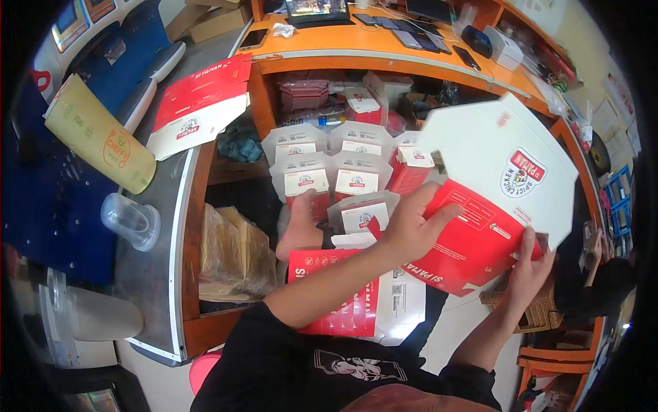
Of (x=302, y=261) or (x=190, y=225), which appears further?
(x=302, y=261)

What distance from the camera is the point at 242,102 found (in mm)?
395

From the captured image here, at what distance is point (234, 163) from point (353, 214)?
2.102 feet

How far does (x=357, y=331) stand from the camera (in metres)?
0.350

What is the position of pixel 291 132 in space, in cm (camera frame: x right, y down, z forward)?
(-13.6, -30.3, 85.0)

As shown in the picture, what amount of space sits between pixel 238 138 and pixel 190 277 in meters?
0.773

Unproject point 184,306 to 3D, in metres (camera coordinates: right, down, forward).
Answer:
(-0.245, 0.179, 0.281)

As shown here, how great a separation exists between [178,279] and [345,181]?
0.732 metres

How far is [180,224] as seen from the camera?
1.026 ft

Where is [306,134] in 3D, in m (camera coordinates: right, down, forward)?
(-0.078, -0.296, 0.861)

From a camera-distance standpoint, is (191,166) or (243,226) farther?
(243,226)

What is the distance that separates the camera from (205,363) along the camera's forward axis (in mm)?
286

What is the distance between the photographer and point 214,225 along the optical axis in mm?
455

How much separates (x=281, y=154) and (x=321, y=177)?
0.652 ft

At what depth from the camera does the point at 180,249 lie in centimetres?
30.4

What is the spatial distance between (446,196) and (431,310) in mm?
369

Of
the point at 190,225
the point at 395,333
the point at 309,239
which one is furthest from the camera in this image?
the point at 309,239

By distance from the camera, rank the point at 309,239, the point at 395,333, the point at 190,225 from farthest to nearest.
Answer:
the point at 309,239, the point at 395,333, the point at 190,225

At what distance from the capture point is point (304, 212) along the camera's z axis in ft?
1.997

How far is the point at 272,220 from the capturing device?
1061mm

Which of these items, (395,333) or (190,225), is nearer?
(190,225)

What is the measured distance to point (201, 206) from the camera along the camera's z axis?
0.405 metres

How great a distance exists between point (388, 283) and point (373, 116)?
2.212ft
